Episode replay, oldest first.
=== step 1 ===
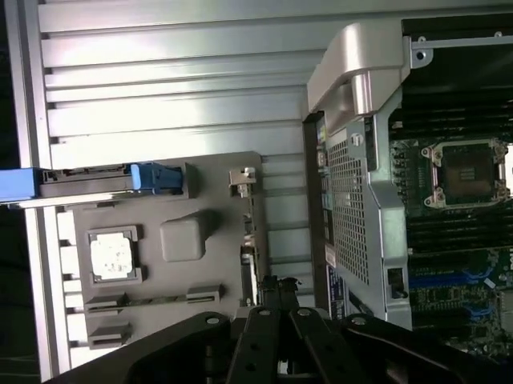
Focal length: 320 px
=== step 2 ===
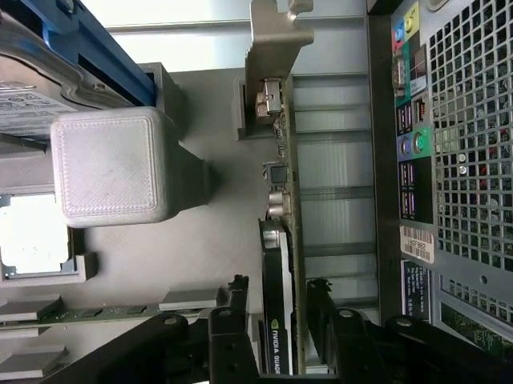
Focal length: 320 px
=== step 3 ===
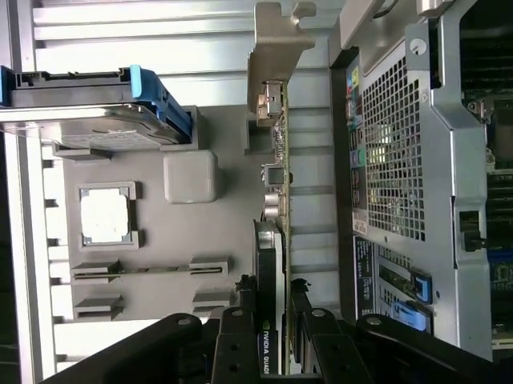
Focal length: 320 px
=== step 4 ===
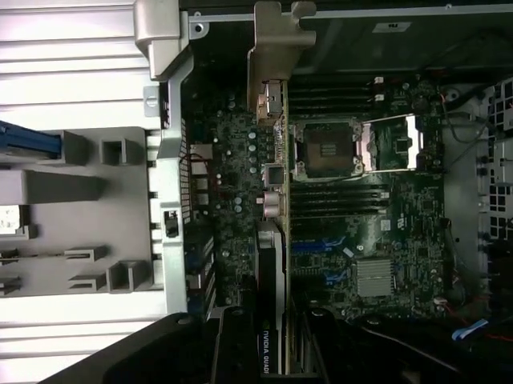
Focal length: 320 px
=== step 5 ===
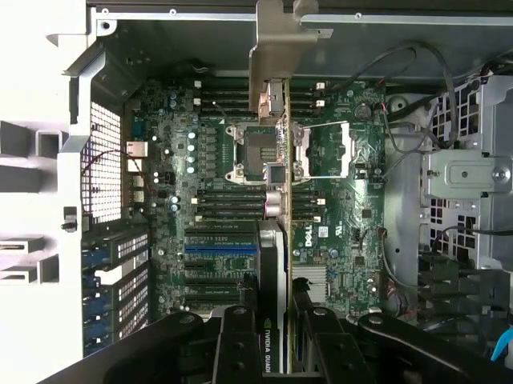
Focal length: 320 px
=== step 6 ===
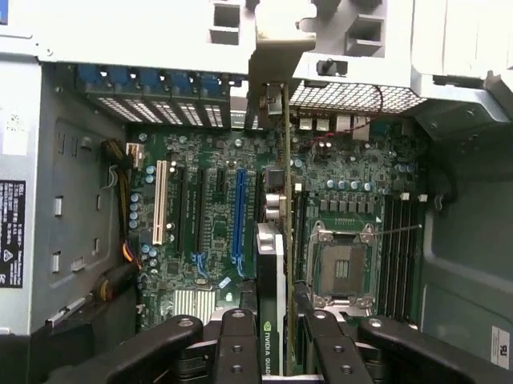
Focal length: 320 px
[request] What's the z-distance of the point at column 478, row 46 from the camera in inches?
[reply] About 14.7 in
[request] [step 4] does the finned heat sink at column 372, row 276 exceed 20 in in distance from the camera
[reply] No
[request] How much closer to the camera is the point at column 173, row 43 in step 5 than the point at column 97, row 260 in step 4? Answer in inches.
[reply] 3.6 in
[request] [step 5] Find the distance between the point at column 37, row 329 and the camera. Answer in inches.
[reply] About 16.0 in
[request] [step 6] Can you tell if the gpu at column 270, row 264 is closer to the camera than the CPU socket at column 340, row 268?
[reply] Yes
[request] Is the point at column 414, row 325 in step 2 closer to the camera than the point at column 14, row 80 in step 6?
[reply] Yes
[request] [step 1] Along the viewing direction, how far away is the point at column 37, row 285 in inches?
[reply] About 14.2 in
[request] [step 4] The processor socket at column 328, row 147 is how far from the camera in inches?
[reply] About 15.0 in
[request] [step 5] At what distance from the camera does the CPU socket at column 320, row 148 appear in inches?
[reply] About 15.1 in
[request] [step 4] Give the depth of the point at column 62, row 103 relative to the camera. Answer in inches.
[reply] About 15.7 in
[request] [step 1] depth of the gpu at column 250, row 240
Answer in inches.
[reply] About 11.6 in
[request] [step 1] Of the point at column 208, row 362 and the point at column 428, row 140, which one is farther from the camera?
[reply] The point at column 428, row 140
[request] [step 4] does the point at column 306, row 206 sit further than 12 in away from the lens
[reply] Yes
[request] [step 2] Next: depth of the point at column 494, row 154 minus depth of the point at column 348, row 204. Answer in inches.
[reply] About -3.9 in
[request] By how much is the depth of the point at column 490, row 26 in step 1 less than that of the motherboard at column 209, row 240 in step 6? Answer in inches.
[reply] 5.5 in
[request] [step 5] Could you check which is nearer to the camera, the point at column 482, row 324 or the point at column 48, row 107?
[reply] The point at column 482, row 324
